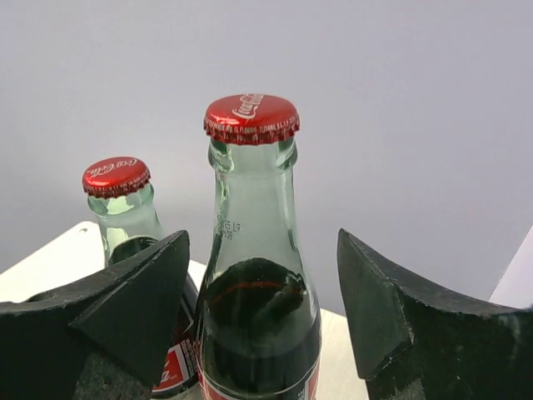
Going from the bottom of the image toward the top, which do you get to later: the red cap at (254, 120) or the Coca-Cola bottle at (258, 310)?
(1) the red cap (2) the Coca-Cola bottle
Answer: (1) the red cap
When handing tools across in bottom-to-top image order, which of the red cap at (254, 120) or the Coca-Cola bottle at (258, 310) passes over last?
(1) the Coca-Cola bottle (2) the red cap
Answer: (2) the red cap
